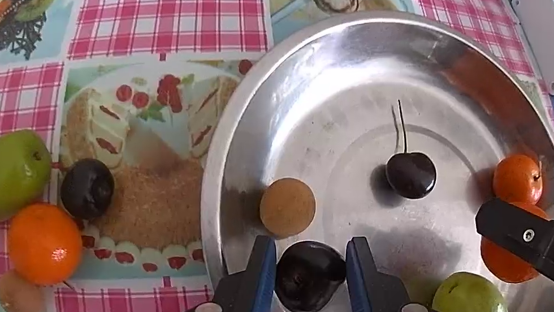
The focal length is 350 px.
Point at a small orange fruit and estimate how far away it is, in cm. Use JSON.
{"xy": [519, 175], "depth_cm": 19.1}
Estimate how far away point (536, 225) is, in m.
0.114
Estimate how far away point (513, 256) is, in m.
0.136
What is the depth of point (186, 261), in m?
0.154
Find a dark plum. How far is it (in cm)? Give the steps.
Location: (311, 268)
Endpoints: (284, 306), (328, 245)
Apparent size = sqrt((328 - 284)**2 + (306 - 245)**2) = 75 px
Real size ~ 2.8 cm
Distance = focal length * real size / apparent size = 350 * 2.8 / 75 = 13.1 cm
